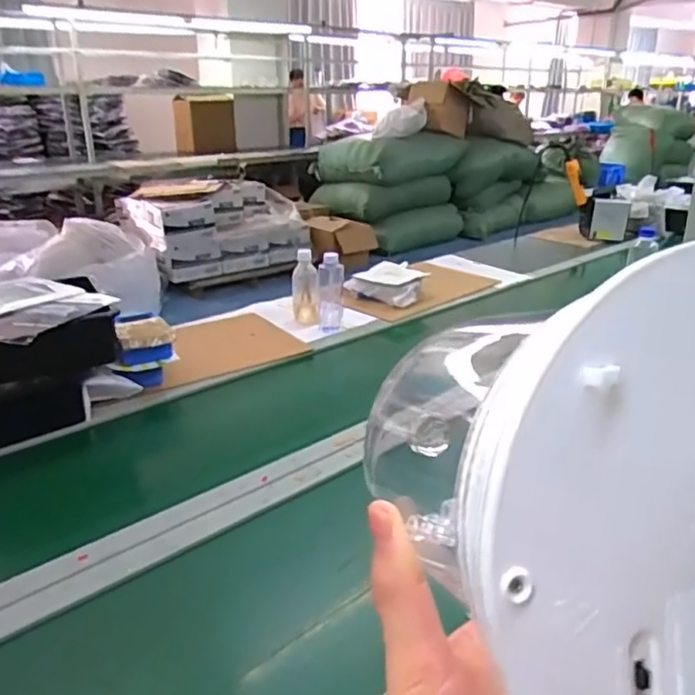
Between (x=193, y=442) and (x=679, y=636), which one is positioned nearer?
(x=679, y=636)

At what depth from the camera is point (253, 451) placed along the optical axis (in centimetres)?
127.5

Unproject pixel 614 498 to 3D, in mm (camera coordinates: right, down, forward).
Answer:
(65, 37, 149)

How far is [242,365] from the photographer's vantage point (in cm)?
125.3

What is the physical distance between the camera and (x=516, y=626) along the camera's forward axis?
14.2cm

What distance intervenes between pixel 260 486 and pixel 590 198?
1946mm

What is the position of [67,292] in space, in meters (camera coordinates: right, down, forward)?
(-0.496, -0.098, 1.093)

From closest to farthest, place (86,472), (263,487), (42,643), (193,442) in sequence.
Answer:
(42,643), (263,487), (86,472), (193,442)

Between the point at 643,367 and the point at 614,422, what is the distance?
0.051ft

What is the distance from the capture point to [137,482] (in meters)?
1.137

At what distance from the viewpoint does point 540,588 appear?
144mm

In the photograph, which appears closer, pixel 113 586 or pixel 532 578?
pixel 532 578

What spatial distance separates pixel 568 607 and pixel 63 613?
0.682 m

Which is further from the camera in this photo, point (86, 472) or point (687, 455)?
point (86, 472)

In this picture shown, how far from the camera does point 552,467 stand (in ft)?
0.475

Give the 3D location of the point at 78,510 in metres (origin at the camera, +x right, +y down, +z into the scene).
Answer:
(-0.470, 0.284, 1.076)

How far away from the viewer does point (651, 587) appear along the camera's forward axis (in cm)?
15.3

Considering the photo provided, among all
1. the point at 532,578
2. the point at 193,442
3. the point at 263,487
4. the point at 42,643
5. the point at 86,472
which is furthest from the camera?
the point at 193,442

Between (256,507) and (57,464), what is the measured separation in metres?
0.404

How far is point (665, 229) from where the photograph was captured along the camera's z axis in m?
2.408

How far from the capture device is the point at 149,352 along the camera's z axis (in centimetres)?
112.2

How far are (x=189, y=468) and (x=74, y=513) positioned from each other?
221 millimetres

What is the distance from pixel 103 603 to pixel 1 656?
0.367 ft
